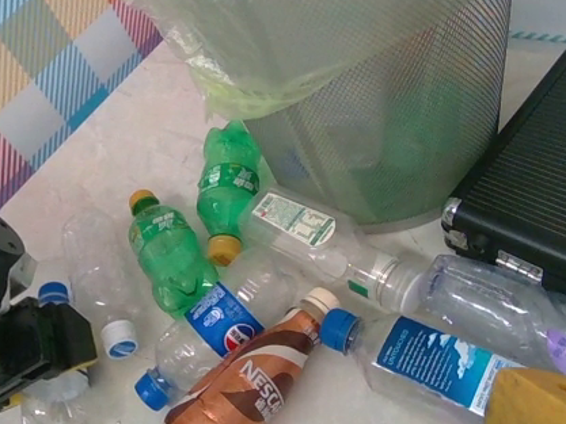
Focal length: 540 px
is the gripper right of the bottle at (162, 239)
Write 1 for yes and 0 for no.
1
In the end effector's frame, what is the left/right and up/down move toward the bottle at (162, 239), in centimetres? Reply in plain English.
In the tool frame, pointing the fingers straight at the bottle at (162, 239) calls for a shift of 5.0 centimetres to the left and 18.0 centimetres down.
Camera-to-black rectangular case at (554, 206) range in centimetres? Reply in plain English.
From the viewpoint of this photo, the black rectangular case is 36.7 centimetres away.
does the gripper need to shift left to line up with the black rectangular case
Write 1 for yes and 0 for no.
0
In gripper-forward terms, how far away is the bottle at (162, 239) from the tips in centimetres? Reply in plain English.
In the gripper's forward direction, the gap from the tips to the bottle at (162, 239) measures 36.5 centimetres.
